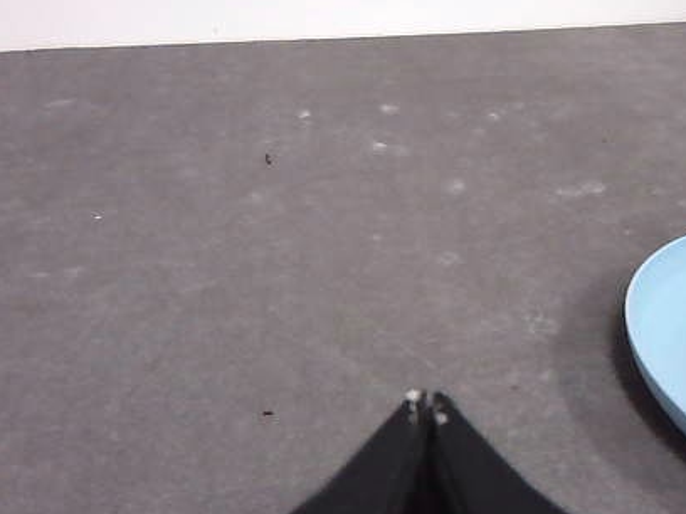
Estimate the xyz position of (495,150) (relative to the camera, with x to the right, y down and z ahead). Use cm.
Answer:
(10.5, -7.4, 52.3)

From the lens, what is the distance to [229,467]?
0.288 meters

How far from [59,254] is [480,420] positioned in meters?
0.247

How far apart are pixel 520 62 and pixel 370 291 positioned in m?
0.388

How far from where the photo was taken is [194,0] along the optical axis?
73.6 centimetres

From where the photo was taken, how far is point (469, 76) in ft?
2.151

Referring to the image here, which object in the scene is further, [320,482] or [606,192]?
[606,192]

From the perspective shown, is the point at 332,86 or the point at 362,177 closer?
the point at 362,177

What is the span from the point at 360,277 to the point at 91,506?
0.168 metres

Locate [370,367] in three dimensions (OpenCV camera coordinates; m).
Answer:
(0.012, 0.048, 0.332)

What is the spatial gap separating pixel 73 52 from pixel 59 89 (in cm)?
10.1

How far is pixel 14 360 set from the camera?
349 mm

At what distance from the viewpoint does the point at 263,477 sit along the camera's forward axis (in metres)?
0.283

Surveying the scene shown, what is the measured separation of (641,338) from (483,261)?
0.354 feet

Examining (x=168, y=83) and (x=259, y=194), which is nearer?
(x=259, y=194)

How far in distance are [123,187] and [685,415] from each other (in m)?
0.357

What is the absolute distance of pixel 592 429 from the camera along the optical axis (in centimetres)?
29.3

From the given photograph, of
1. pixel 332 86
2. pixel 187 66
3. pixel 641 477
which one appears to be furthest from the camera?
pixel 187 66

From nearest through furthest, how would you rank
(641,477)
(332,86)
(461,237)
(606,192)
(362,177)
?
1. (641,477)
2. (461,237)
3. (606,192)
4. (362,177)
5. (332,86)

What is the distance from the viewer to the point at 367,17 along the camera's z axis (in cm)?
75.6

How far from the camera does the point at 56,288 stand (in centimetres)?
39.7

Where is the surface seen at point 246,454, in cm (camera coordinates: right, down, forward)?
(-3.6, 7.5, 29.3)

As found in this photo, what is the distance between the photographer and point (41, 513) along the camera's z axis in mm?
277
